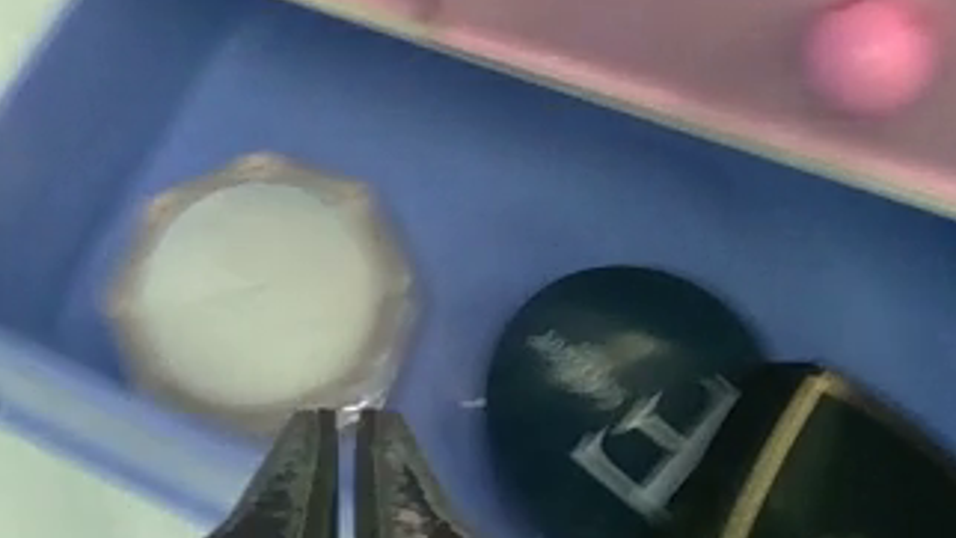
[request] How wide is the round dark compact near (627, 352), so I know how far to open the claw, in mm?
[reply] approx. 47mm
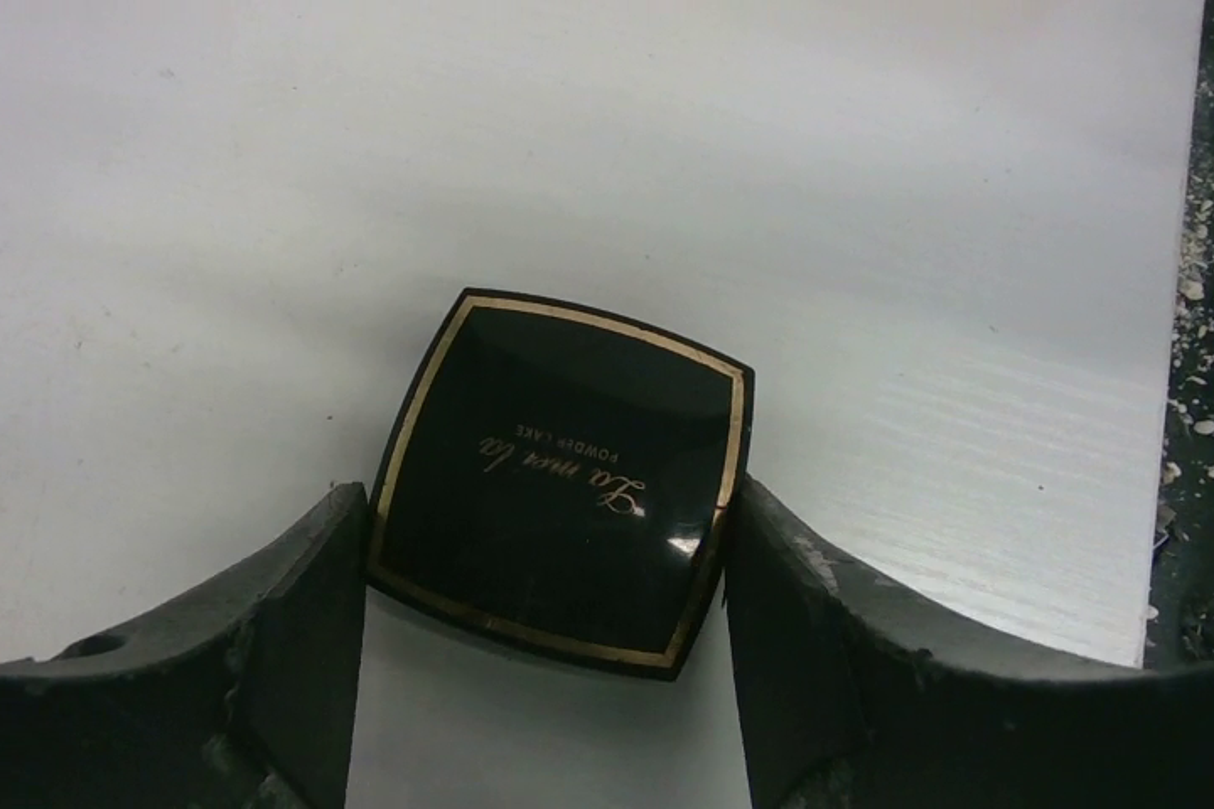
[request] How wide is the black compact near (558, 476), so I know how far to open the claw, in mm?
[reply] approx. 58mm
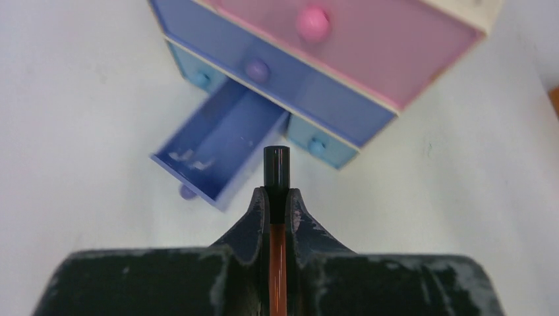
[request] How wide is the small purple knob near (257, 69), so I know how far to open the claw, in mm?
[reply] approx. 21mm
